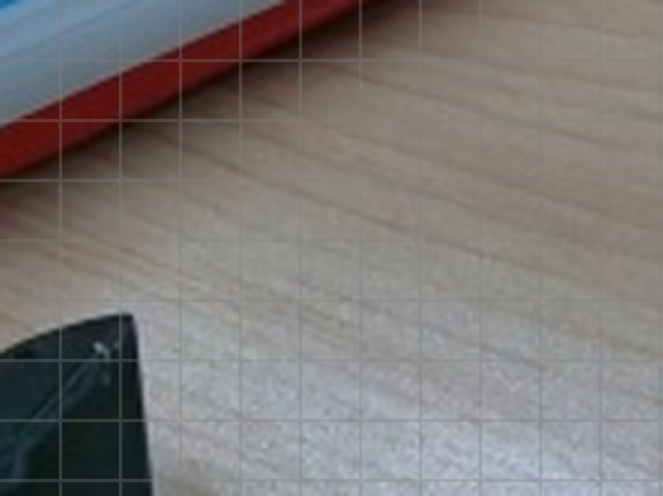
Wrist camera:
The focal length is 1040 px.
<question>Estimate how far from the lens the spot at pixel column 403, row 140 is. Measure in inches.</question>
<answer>5.0</answer>
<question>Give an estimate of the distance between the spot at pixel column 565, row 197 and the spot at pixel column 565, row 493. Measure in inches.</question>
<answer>1.4</answer>
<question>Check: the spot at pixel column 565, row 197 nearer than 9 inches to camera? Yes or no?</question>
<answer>yes</answer>
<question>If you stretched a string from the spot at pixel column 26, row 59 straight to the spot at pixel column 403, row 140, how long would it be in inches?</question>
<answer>1.7</answer>
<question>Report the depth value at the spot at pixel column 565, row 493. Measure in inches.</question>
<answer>4.0</answer>
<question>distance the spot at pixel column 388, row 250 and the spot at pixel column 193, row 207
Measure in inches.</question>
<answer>0.9</answer>
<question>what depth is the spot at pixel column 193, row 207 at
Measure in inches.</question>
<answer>5.0</answer>
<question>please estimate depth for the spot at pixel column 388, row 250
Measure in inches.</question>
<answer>4.7</answer>
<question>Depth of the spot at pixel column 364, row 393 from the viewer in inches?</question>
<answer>4.3</answer>
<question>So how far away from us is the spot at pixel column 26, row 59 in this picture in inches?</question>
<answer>4.4</answer>
